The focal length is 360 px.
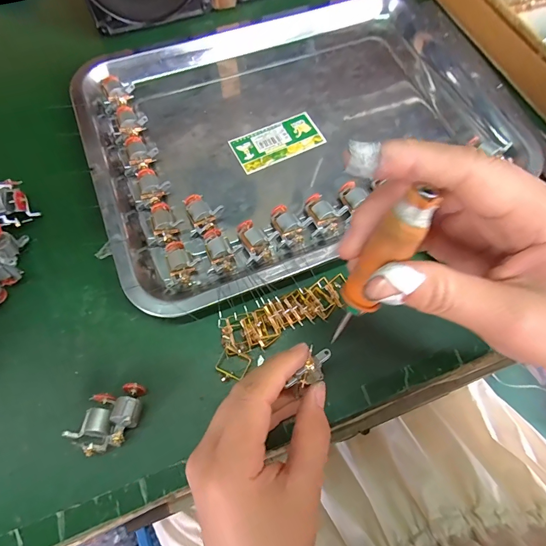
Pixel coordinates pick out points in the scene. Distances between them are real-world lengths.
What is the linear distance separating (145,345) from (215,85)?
252mm

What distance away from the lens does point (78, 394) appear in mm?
238

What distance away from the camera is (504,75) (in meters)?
0.36

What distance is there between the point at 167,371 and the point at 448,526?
25.9 centimetres

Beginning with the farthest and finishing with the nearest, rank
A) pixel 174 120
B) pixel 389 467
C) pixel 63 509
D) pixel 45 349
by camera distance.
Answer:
pixel 389 467, pixel 174 120, pixel 45 349, pixel 63 509

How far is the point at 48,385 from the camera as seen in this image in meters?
0.24

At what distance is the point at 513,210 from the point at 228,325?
6.80 inches

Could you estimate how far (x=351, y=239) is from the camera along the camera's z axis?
0.15 m

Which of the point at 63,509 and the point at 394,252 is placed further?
the point at 63,509

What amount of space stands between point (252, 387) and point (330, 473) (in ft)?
0.99

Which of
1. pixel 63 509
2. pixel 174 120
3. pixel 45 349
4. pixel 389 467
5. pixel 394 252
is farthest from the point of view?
pixel 389 467

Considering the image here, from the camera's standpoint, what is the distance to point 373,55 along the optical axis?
36.4cm

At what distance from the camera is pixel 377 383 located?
0.805ft

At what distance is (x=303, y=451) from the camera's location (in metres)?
0.18

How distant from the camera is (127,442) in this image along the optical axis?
0.23m

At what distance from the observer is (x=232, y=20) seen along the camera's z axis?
0.39 meters

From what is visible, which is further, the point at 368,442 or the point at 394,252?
the point at 368,442

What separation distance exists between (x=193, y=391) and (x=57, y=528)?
10.6 centimetres

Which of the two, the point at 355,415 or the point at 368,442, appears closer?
the point at 355,415

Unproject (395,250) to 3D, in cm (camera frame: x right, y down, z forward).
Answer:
(4.7, -0.9, 13.9)

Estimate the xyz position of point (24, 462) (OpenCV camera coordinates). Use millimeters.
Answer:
(-154, 117, 221)

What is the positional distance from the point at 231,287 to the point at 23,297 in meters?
0.16

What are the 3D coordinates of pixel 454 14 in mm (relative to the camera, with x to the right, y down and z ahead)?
(193, -275, 383)
